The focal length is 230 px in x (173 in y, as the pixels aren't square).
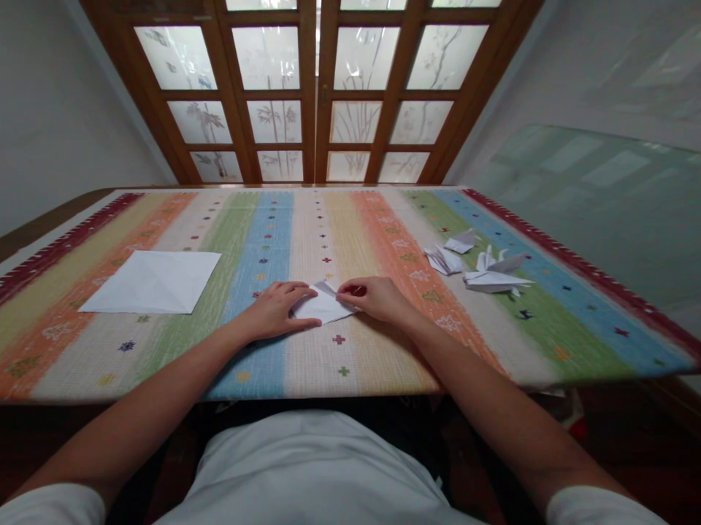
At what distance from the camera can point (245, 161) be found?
6.546 feet

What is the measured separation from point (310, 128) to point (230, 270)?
80.11 inches

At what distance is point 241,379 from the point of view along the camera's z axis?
0.992 ft

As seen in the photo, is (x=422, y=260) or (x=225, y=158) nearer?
(x=422, y=260)

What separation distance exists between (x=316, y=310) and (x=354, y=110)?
217.4 centimetres

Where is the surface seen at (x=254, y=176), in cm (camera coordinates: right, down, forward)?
(-95.7, -113.8, 214.4)

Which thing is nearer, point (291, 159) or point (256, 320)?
point (256, 320)

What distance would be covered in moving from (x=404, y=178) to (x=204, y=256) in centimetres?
232.9

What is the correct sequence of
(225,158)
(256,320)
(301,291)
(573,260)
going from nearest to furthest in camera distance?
(256,320), (301,291), (573,260), (225,158)

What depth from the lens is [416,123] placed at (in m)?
1.932

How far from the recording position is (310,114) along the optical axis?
1757mm

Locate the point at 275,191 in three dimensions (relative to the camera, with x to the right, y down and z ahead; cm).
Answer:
(-27.6, -34.5, 80.1)

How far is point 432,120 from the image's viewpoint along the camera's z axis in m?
1.914

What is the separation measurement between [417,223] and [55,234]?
3.392 ft

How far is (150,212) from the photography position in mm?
618

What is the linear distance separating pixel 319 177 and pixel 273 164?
1.556ft

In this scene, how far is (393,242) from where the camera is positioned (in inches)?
24.44

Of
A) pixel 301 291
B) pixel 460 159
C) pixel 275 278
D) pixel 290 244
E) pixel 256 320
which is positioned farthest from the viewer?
pixel 460 159

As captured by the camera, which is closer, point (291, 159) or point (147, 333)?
point (147, 333)

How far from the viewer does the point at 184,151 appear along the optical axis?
1719 millimetres

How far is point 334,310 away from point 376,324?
78 mm

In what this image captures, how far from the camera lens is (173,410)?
0.237 meters

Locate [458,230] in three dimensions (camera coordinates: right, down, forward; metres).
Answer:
(0.295, -0.120, 0.711)
